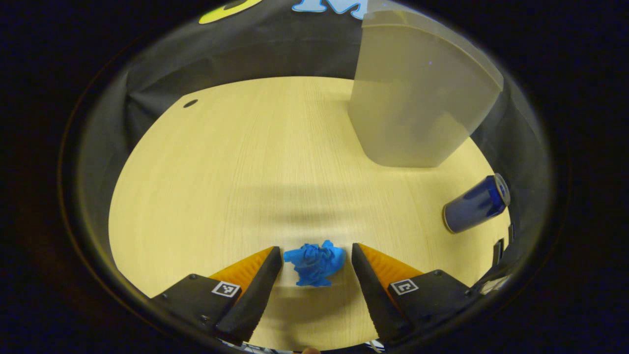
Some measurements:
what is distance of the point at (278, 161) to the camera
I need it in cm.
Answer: around 22.1 cm
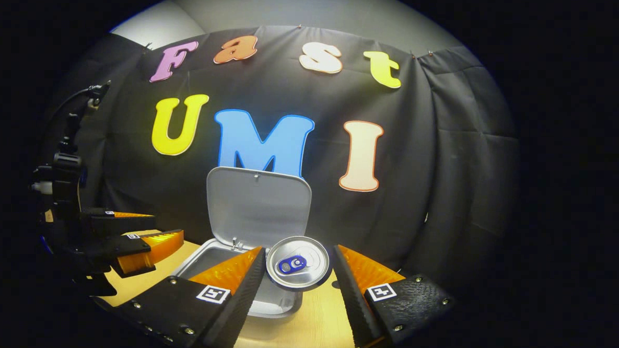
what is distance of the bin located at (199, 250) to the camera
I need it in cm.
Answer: around 22.8 cm
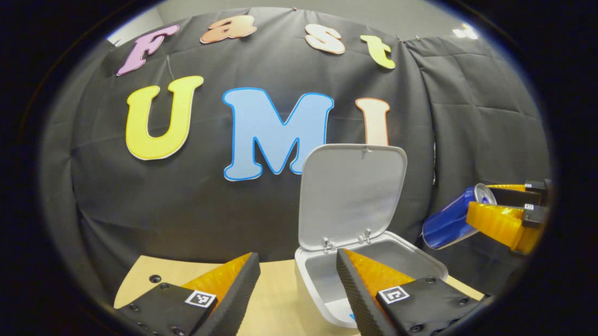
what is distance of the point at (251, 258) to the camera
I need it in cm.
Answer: around 11.8 cm
